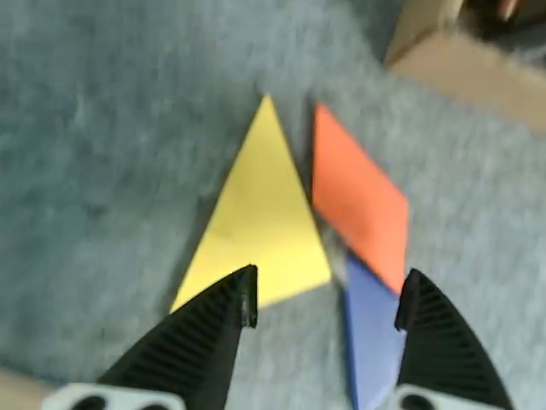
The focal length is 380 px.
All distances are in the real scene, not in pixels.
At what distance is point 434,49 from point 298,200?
0.222 ft

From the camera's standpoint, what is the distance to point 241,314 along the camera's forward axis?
4.27 inches

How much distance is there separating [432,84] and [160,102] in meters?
0.100

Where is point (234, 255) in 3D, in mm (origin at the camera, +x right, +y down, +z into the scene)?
(-19, 19, 147)

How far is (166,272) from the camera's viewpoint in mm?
150

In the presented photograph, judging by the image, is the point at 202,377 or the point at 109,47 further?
the point at 109,47

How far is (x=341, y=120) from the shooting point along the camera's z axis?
0.147 meters

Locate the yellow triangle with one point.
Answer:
[260, 214]

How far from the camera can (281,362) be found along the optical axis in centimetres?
15.4

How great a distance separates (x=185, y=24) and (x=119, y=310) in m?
0.112

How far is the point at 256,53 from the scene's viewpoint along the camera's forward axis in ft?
0.472

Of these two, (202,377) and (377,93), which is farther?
(377,93)

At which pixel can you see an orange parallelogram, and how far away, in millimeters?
[358,201], 145 millimeters

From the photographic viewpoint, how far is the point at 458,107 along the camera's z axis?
0.148 metres

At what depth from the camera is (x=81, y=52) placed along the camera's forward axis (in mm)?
142

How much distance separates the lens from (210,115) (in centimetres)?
14.6

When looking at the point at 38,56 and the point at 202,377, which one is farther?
the point at 38,56

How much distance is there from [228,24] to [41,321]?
135mm

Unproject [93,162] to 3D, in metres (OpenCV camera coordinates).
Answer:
(-0.072, -0.016, 0.146)
